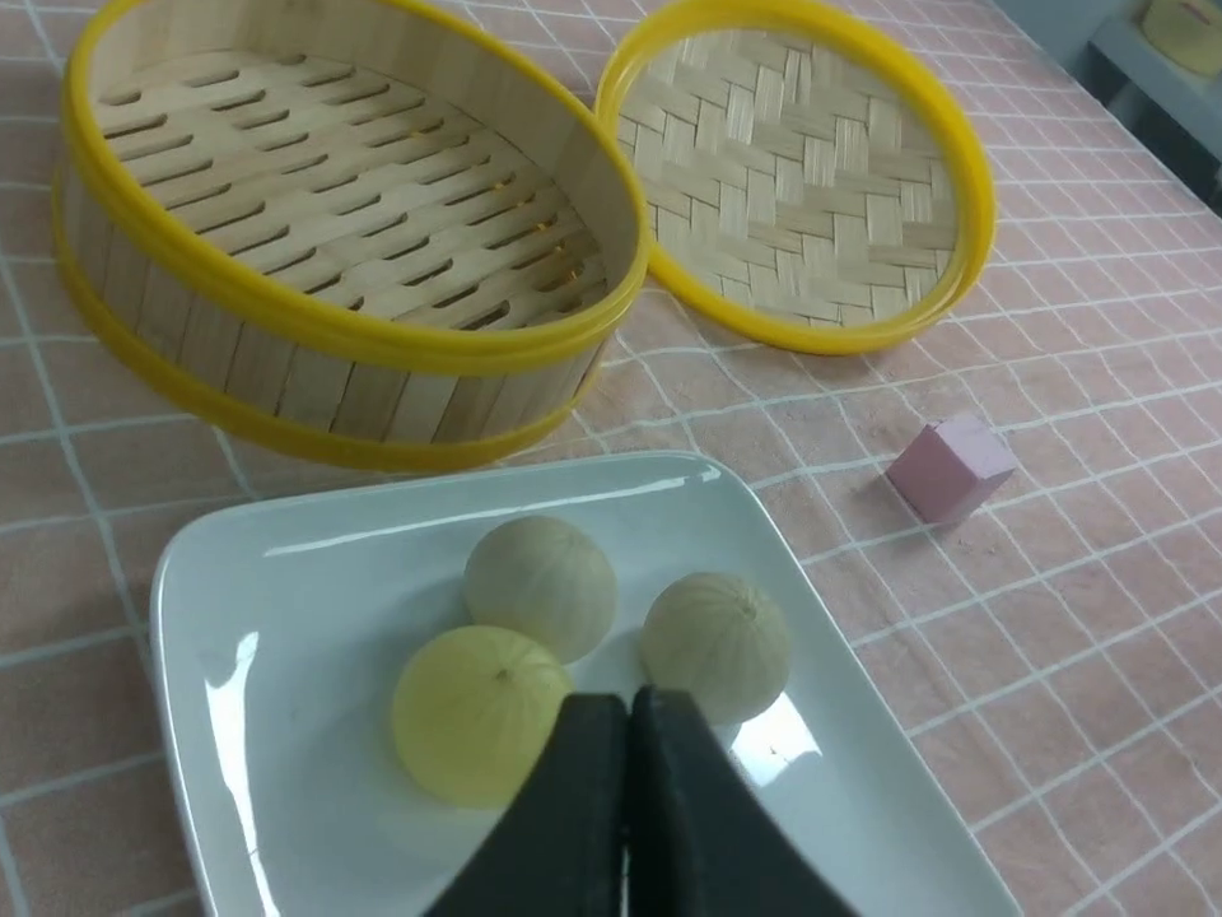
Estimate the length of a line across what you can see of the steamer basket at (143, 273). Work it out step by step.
True span ~ 21.8 cm
Edge pixels: (54, 236), (648, 236)
Apparent span = 648 - 54 = 594 px
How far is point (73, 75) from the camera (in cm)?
38.0
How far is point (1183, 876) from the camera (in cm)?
45.1
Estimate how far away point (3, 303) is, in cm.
38.4
